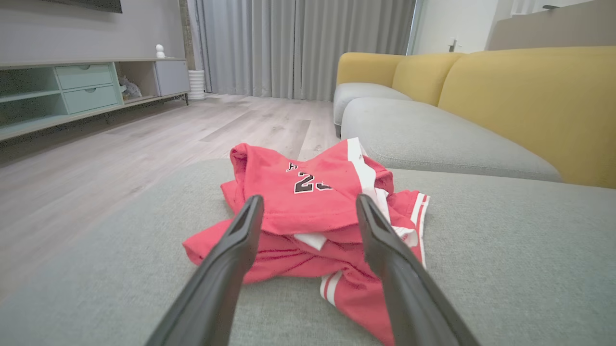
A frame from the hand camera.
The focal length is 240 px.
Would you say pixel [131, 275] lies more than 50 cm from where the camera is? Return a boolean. False
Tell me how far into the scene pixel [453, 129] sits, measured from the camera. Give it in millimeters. 787 mm.
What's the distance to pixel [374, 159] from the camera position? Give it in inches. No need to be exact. 26 in.
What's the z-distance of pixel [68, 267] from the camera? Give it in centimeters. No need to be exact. 22 cm.
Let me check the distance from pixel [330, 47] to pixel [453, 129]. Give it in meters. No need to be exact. 2.99 m.
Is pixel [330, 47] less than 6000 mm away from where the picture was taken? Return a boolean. True
